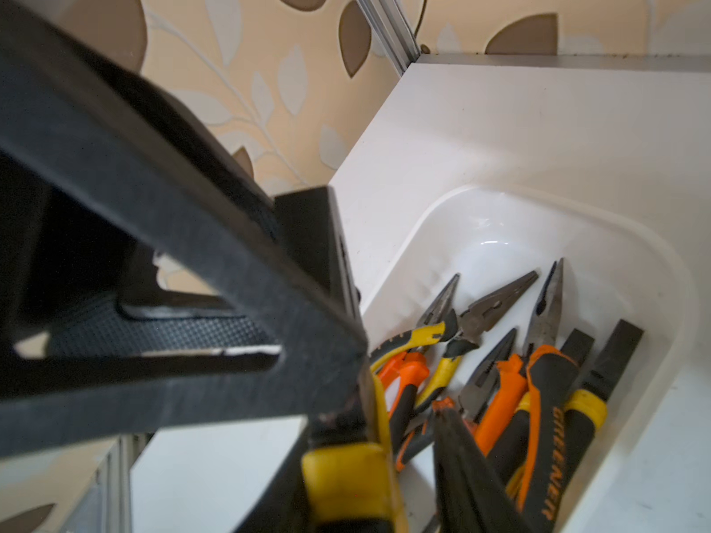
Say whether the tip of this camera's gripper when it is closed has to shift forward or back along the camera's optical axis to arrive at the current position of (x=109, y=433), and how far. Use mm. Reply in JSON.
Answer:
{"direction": "back", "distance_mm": 39}

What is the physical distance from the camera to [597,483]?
122 millimetres

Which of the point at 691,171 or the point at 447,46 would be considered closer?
the point at 691,171

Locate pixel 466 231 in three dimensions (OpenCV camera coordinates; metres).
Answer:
(0.099, -0.029, 0.256)

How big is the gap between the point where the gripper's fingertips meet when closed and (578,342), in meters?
0.16

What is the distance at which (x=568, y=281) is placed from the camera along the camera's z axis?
202mm

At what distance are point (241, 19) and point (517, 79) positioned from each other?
0.34 meters

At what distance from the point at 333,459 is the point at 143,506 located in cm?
53.6

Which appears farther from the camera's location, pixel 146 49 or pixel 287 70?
pixel 287 70

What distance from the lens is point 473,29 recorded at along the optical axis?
35.5 centimetres

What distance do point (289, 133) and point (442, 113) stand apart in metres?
0.24

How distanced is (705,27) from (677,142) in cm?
8.4

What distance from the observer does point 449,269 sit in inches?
10.33

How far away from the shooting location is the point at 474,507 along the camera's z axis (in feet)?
0.20

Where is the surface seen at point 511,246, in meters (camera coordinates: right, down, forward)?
(0.129, -0.015, 0.236)

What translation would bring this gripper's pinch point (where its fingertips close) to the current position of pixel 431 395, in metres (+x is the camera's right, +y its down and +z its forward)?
(0.050, 0.042, 0.129)

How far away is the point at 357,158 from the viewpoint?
0.41m

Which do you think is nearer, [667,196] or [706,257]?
[706,257]

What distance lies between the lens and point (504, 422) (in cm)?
17.6

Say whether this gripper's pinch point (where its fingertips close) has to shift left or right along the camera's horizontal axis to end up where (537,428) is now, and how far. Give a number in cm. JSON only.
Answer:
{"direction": "right", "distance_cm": 8.6}

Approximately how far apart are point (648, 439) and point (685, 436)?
0.02m

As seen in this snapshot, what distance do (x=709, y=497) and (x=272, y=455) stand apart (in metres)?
0.33

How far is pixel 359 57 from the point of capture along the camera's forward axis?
1.526 ft

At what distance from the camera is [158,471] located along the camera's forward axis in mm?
443

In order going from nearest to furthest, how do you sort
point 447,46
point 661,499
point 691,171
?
1. point 661,499
2. point 691,171
3. point 447,46

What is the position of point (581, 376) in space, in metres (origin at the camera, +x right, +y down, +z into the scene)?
(0.139, 0.063, 0.173)

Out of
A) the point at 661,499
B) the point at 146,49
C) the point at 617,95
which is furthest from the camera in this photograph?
the point at 146,49
